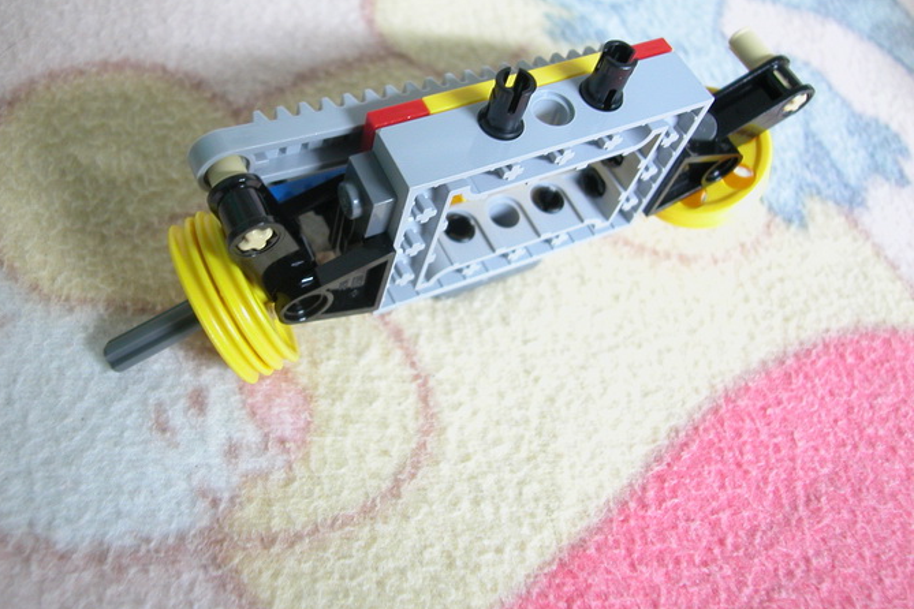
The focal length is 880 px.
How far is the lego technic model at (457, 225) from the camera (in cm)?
13.1
